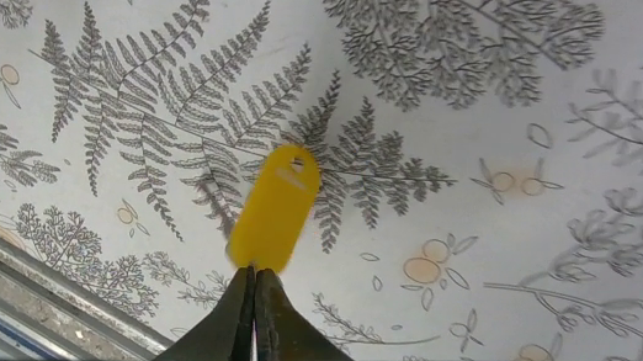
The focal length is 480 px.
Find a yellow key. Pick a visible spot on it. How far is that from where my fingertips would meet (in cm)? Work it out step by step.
Where the fingertips would meet: at (257, 277), depth ≈ 14.9 cm
Yellow key: at (277, 206), depth ≈ 16.2 cm
Forward = object depth − fingertip depth = 16.2 − 14.9 = 1.3 cm
Right of the fingertips ≈ 0.7 cm
Down from the fingertips ≈ -2.2 cm
Straight-line distance = √(forward² + right² + down²) = √(1.3² + 0.7² + (-2.2)²) = 2.6 cm
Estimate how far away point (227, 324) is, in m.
0.097
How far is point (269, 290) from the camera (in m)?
0.120
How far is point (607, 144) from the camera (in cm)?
14.0
